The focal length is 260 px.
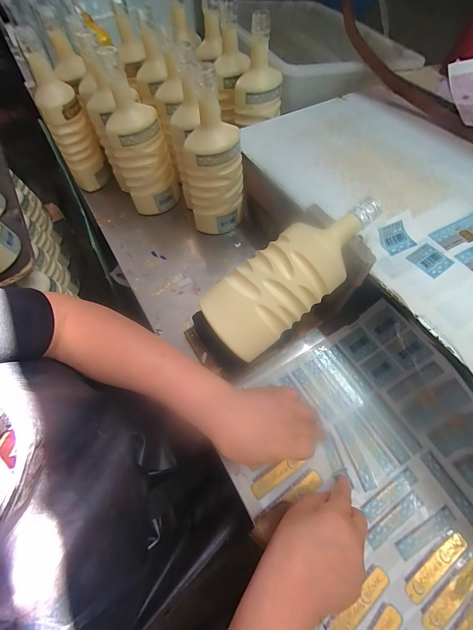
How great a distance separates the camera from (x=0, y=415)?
0.638 feet

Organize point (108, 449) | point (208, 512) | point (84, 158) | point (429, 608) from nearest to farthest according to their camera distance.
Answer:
point (108, 449), point (429, 608), point (208, 512), point (84, 158)

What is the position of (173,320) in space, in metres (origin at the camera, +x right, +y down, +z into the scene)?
(-0.110, 0.009, 0.450)

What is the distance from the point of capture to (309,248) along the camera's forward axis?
12.53 inches

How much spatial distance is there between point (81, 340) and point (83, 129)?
46.0 cm

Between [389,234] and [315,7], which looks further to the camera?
[315,7]

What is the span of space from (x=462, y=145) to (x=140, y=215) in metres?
0.619

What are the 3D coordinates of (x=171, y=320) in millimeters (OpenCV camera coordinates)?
(-114, 9, 451)

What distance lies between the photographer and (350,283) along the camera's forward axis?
0.348 meters

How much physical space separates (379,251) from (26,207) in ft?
2.883

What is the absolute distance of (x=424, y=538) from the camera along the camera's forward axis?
310mm

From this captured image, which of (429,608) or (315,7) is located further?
(315,7)

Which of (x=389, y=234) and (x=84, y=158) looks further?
(x=84, y=158)

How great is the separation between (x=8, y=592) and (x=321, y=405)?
35.3 centimetres

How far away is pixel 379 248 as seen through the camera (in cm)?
35.6

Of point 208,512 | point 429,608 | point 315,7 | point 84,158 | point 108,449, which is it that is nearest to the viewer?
point 108,449

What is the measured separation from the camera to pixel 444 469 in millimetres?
340

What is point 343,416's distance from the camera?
14.78 inches

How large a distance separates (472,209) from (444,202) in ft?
0.144

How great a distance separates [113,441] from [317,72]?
2.307 feet

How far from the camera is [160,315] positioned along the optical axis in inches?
17.91

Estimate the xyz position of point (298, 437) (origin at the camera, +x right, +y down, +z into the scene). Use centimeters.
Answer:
(7.3, 14.4, 30.3)

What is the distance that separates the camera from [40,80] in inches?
16.24
